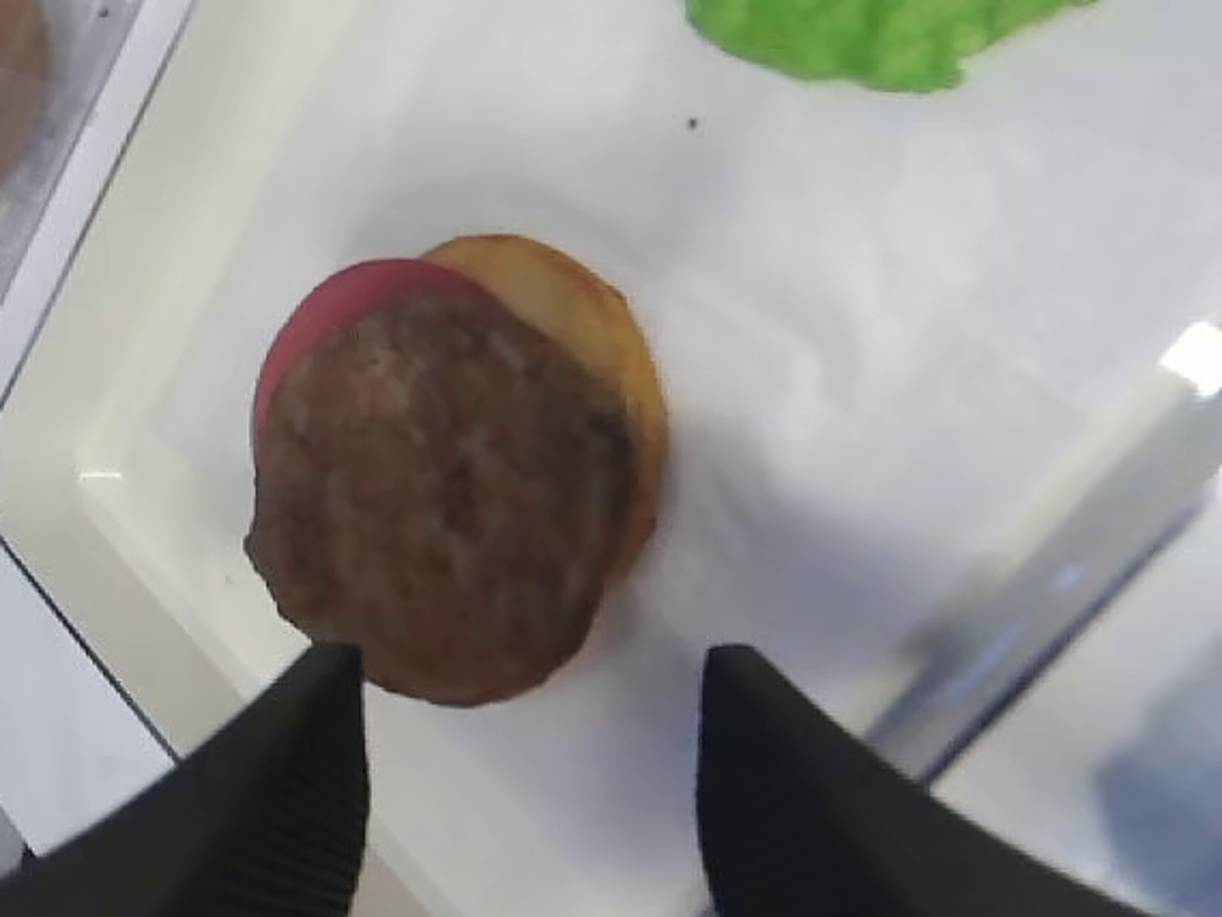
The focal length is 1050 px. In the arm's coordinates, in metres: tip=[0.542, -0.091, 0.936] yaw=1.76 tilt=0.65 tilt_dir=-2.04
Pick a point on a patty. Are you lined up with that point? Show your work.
Patty: at (437, 495)
Spot straight below the gripper: (810, 605)
Offset right in the picture ≈ -0.066 m
Offset up in the picture ≈ 0.023 m
Picture right, in the arm's axes = (cos(yaw), sin(yaw)) = (cos(1.76), sin(1.76)) = (-0.188, 0.982)
Picture up, in the arm's axes = (-sin(yaw), cos(yaw)) = (-0.982, -0.188)
Move = offset right * picture right + offset up * picture up = -0.066 * (-0.188, 0.982) + 0.023 * (-0.982, -0.188) = (-0.010, -0.069) m
Target = tip + move = (0.542, -0.091) + (-0.010, -0.069) = (0.532, -0.160) m
Distance to move = sqrt((-0.010)^2 + (-0.069)^2) = 0.070 m
Lined up (within 0.02 m)? 0.070 >= 0.02, so no
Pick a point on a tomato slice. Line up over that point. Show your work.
Tomato slice: at (333, 323)
Spot straight below the gripper: (810, 605)
Offset right in the picture ≈ -0.101 m
Offset up in the picture ≈ 0.062 m
Picture right, in the arm's axes = (cos(yaw), sin(yaw)) = (cos(1.76), sin(1.76)) = (-0.188, 0.982)
Picture up, in the arm's axes = (-sin(yaw), cos(yaw)) = (-0.982, -0.188)
Move = offset right * picture right + offset up * picture up = -0.101 * (-0.188, 0.982) + 0.062 * (-0.982, -0.188) = (-0.042, -0.111) m
Target = tip + move = (0.542, -0.091) + (-0.042, -0.111) = (0.500, -0.202) m
Distance to move = sqrt((-0.042)^2 + (-0.111)^2) = 0.119 m
Lined up before moving (within 0.02 m)? 0.119 >= 0.02, so no
